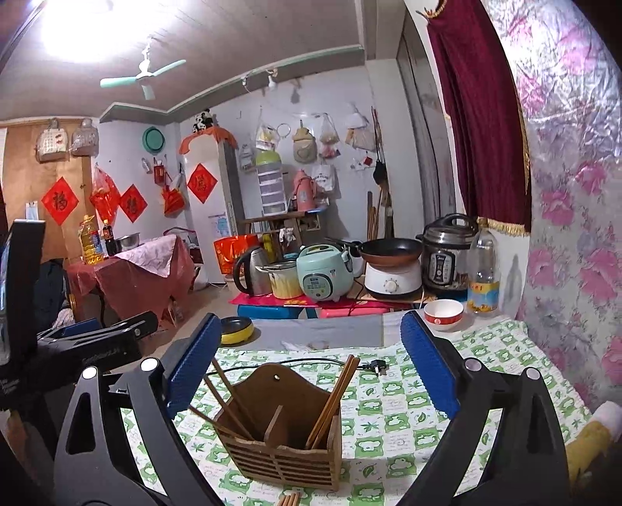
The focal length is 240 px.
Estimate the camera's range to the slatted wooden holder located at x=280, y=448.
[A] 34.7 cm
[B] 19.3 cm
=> [B] 19.3 cm
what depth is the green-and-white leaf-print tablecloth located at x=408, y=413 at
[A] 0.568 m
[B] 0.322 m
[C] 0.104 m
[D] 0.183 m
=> [B] 0.322 m
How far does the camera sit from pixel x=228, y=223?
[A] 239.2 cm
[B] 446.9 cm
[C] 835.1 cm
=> [A] 239.2 cm
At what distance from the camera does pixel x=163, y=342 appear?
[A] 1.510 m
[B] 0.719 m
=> [A] 1.510 m
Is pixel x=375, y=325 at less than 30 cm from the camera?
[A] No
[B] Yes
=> [A] No
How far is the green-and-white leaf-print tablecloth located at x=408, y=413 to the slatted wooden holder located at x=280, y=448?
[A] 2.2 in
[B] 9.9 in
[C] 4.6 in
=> [B] 9.9 in
